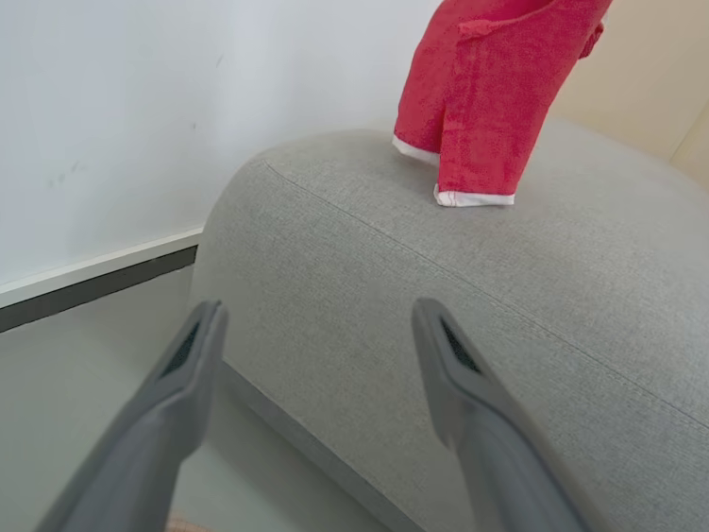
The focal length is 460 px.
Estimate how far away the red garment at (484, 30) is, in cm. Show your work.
Real span ≈ 12.9 cm
Opposite edges: (439, 6), (567, 74)
Apparent span = √((567 − 439)² + (74 − 6)²) = 145 px
Distance = focal length × real span / apparent span = 460 × 12.9 / 145 = 40.9 cm
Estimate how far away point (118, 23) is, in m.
0.51
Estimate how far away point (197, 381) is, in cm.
8.4
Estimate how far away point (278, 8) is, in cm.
67.6
